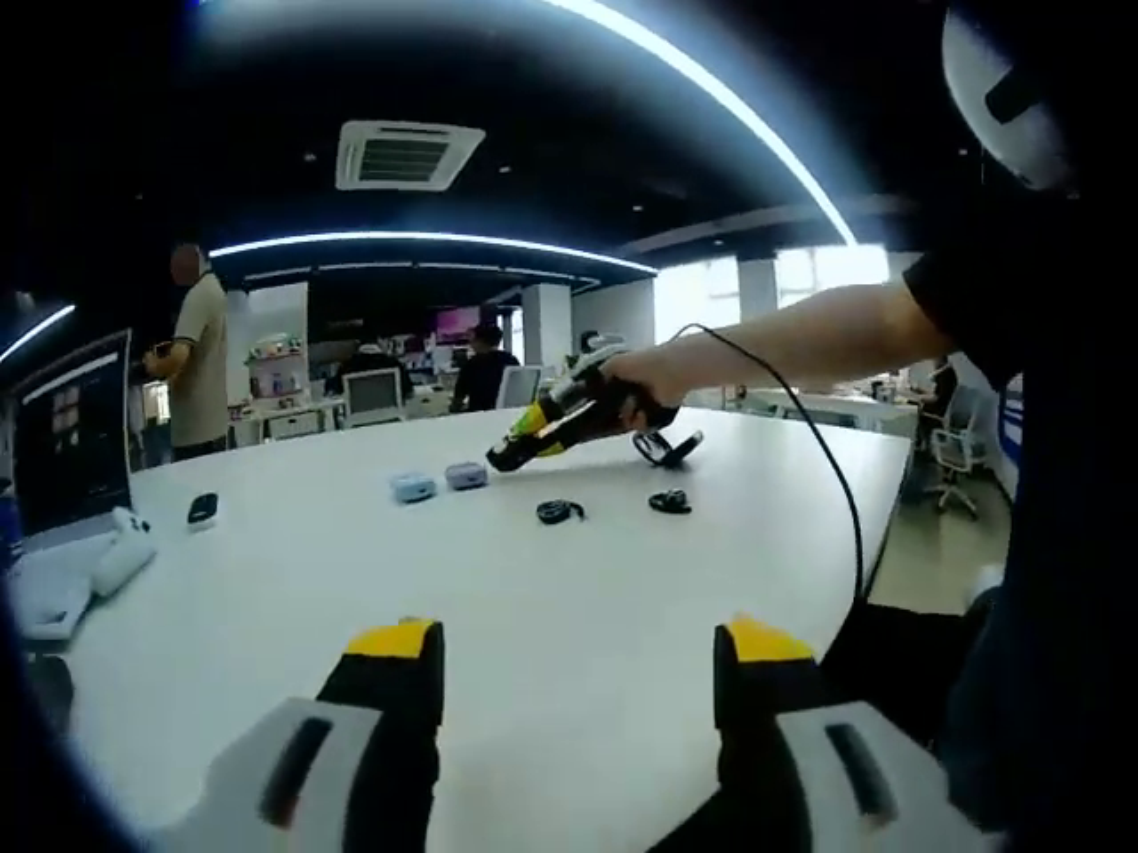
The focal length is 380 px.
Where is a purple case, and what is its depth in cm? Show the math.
Location: (466, 475)
Endpoints: (445, 479), (487, 473)
Size in pixels = √((487 - 445)² + (479 - 473)²) = 42 px
Actual size ≈ 5.2 cm
Depth = focal length × actual size / size in pixels = 380 × 5.2 / 42 = 47.0 cm
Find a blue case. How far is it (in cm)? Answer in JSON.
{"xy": [413, 487], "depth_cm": 38.4}
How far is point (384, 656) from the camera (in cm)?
7.9
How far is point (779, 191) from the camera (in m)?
2.76
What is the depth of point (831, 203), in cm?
231.7
